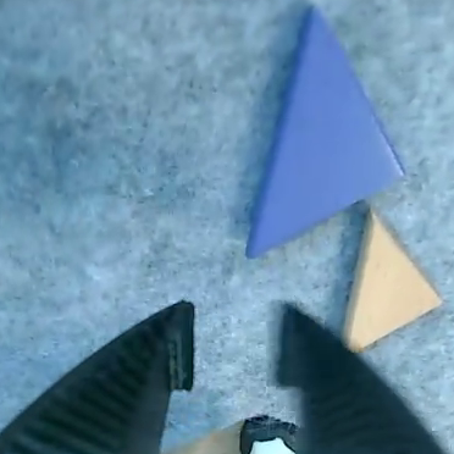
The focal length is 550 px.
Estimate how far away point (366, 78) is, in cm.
13.9
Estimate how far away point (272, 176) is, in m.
0.141
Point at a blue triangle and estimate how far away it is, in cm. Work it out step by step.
Location: (332, 160)
Endpoints: (277, 131), (399, 164)
Apparent size = sqrt((399 - 277)^2 + (164 - 131)^2) = 126 px
Actual size: about 3.4 cm
Distance from the camera = focal length * actual size / apparent size = 550 * 3.4 / 126 = 14.8 cm
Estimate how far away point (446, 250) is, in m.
0.158
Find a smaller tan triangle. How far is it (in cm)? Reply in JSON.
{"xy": [392, 294], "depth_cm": 15.5}
